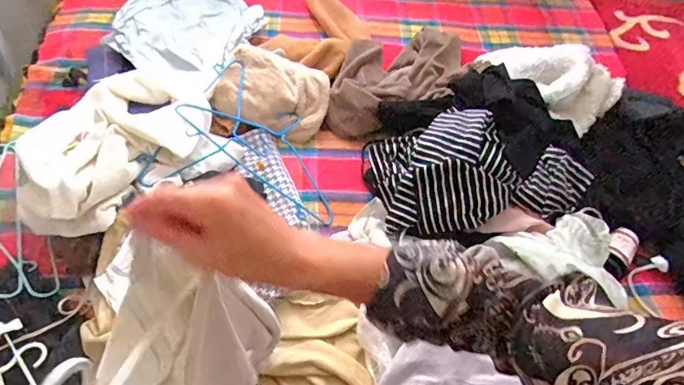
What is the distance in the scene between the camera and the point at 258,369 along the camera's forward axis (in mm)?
876

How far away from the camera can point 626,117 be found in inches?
55.39

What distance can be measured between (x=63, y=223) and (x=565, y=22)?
5.832ft

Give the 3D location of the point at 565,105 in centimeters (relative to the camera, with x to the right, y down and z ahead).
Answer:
(59.2, -23.0, 122.8)

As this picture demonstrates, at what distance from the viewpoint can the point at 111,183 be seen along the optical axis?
0.939 meters

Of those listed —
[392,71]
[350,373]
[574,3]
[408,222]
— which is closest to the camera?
[350,373]

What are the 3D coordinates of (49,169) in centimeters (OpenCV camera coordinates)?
(-56.7, -4.4, 89.7)

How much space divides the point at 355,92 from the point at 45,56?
885 millimetres

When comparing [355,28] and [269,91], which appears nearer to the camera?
[269,91]

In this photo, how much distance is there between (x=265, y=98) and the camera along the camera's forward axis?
46.61 inches

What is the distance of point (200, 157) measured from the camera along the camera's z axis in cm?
106.2

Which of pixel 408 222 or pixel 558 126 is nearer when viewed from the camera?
pixel 408 222

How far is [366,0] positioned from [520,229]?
968 mm

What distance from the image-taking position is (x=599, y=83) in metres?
1.288

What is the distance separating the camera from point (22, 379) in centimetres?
84.2

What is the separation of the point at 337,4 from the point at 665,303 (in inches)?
47.48

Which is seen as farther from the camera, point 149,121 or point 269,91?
point 269,91

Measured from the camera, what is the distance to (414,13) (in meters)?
1.612

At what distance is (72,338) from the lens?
889 millimetres

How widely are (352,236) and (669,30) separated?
181.6 cm

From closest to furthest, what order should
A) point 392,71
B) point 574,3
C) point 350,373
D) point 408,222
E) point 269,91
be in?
point 350,373, point 408,222, point 269,91, point 392,71, point 574,3

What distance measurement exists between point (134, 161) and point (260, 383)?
516 millimetres

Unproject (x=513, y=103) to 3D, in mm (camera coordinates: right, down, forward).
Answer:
(453, -233, 1221)
